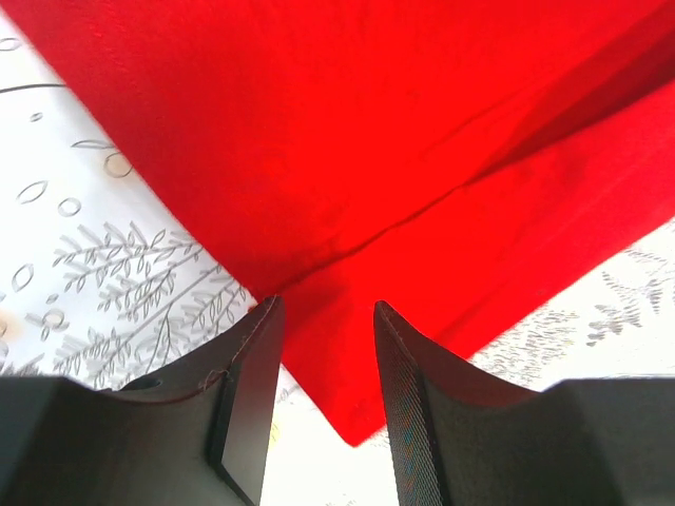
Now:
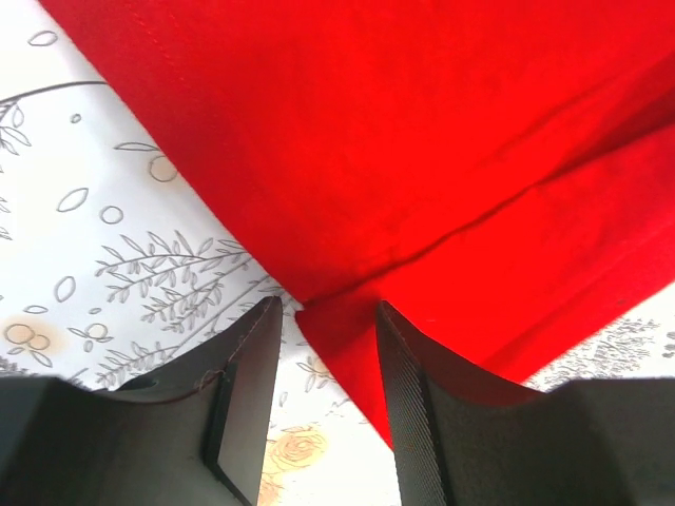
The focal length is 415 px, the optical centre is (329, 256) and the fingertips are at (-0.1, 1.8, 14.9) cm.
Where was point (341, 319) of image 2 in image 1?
[288, 307]
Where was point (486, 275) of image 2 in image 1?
[420, 267]
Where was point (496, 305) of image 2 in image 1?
[430, 294]
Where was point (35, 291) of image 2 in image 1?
out of view
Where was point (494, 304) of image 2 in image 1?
[428, 293]
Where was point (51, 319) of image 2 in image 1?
[9, 307]
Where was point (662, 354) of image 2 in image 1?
[586, 343]
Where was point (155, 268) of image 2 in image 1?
[110, 258]
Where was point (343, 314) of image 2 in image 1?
[292, 304]
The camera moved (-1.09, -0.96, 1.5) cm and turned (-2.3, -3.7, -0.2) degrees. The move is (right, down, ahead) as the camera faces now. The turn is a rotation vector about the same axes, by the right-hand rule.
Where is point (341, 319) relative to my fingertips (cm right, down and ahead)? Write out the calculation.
Same point in image 1: (288, 307)
Lens distortion: small
With the camera's turn undone = (288, 307) rotated by (2.3, 3.7, 0.2) degrees = (315, 290)
Shift in y = 290 − 319 = -29 px
Pixels from centre = 290 − 256 = 34 px
Depth = (focal length × move down − pixels from centre × move ahead) / shift = (415 × (-0.96) − 34 × 1.5) / (-29) = (-398.4 − 51) / (-29) = -449.4 / (-29) = 15.5 cm
Right of the camera = (x − centre x) × depth / focal length = (341 − 329) × 15.5 / 415 = 0.4 cm
Down from the camera = (y − centre y) × depth / focal length = (319 − 256) × 15.5 / 415 = 2.4 cm
Offset = (right, down, depth) − fingertips = (0.4, 2.4, 15.5) − (-0.1, 1.8, 14.9) = (0.5, 0.6, 0.6) cm
Between the fingers? yes
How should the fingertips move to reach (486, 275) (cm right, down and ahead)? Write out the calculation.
Same point in image 1: (420, 267)
Lens distortion: small
With the camera's turn undone = (420, 267) rotated by (2.3, 3.7, 0.2) degrees = (448, 251)
Shift in x = 448 − 486 = -38 px
Pixels from centre = 448 − 329 = 119 px
Depth = (focal length × move right − pixels from centre × move ahead) / shift = (415 × (-1.09) − 119 × 1.5) / (-38) = (-452.35 − 178.5) / (-38) = -630.85 / (-38) = 16.6 cm
Right of the camera = (x − centre x) × depth / focal length = (486 − 329) × 16.6 / 415 = 6.3 cm
Down from the camera = (y − centre y) × depth / focal length = (275 − 256) × 16.6 / 415 = 0.8 cm
Offset = (right, down, depth) − fingertips = (6.3, 0.8, 16.6) − (-0.1, 1.8, 14.9) = (6.4, -1.0, 1.7) cm
Between the fingers? no
